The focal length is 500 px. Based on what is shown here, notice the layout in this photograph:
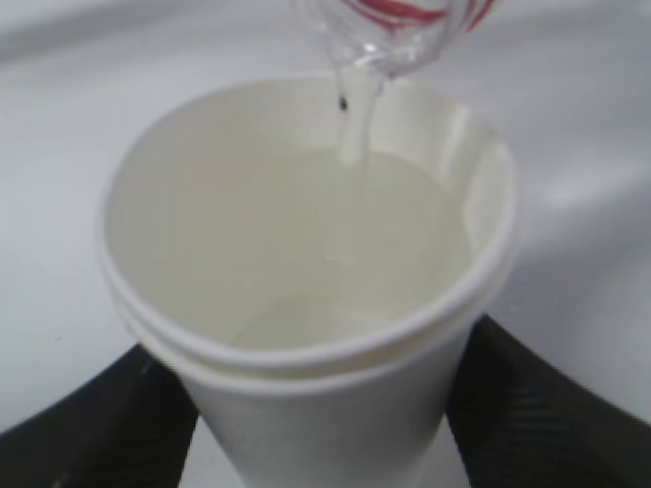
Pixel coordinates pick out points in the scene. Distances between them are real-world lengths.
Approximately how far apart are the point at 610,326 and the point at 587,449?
12.1 centimetres

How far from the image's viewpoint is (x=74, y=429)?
0.069m

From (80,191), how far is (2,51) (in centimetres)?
21.6

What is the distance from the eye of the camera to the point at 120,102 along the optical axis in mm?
315

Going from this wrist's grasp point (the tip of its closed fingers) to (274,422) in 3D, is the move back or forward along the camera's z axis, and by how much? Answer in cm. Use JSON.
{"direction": "back", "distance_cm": 4.6}

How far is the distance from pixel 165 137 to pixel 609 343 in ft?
0.498

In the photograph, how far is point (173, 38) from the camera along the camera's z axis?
357 millimetres

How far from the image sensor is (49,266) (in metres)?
0.234

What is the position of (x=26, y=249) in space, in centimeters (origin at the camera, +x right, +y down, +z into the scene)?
(-14.6, 1.2, 24.4)

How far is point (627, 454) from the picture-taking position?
0.205 feet

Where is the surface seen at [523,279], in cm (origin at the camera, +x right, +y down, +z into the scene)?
(7.2, 2.0, 18.6)

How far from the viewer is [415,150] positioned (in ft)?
0.345

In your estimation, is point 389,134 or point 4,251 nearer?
point 389,134

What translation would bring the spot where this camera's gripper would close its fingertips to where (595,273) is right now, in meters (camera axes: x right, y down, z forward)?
(0.098, -0.008, 0.060)

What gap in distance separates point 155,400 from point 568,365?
13.3cm

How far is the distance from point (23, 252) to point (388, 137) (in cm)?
21.1

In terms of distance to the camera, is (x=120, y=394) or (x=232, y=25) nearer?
(x=120, y=394)

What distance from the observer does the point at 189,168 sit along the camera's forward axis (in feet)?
0.332

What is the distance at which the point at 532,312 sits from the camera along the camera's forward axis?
176mm

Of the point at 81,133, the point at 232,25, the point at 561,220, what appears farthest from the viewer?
the point at 232,25

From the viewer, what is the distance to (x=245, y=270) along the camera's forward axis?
5.12 inches

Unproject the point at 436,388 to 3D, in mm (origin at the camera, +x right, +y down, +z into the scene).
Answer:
(20, 30, 92)

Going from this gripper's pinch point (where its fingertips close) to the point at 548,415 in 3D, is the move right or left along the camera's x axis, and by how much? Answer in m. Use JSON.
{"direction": "right", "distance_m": 0.033}

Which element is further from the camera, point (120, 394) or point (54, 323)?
point (54, 323)

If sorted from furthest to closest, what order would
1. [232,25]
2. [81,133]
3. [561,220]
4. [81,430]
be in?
[232,25], [81,133], [561,220], [81,430]

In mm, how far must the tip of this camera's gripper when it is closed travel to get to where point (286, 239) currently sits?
26

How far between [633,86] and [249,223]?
0.214 meters
